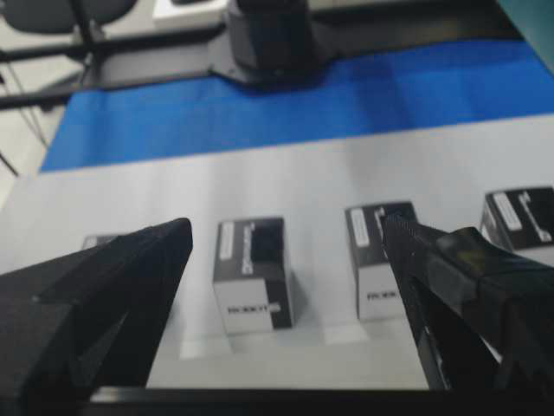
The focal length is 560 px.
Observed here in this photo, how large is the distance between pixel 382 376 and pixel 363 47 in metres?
0.608

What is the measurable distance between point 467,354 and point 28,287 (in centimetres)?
8.8

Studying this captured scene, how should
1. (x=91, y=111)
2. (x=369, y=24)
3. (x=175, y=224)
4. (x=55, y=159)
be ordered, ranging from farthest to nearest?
(x=369, y=24), (x=91, y=111), (x=55, y=159), (x=175, y=224)

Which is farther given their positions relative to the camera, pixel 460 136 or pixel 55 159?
pixel 55 159

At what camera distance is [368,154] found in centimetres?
53.3

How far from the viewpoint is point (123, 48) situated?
937mm

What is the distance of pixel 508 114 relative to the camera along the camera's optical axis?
68.3cm

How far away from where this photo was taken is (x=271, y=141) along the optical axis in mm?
689

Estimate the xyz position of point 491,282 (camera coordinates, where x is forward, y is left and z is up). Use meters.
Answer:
(0.097, -0.038, -0.011)

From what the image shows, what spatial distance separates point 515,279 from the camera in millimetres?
99

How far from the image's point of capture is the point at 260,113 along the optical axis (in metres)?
0.738

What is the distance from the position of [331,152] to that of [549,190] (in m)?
0.207

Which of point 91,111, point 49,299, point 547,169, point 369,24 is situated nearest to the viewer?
point 49,299

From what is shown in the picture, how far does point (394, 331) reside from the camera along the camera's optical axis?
0.386 metres

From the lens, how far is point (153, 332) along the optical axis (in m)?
0.127

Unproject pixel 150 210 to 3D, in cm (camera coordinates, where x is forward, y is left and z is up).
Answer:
(50.8, 11.1, 0.5)

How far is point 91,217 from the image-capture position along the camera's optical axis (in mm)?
510

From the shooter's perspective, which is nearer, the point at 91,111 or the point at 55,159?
the point at 55,159

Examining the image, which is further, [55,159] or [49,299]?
[55,159]

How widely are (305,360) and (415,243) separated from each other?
0.872 ft

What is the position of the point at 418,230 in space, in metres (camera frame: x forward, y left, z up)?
(0.133, -0.034, -0.004)

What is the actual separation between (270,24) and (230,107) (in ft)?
0.415

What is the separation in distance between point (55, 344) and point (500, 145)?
508mm
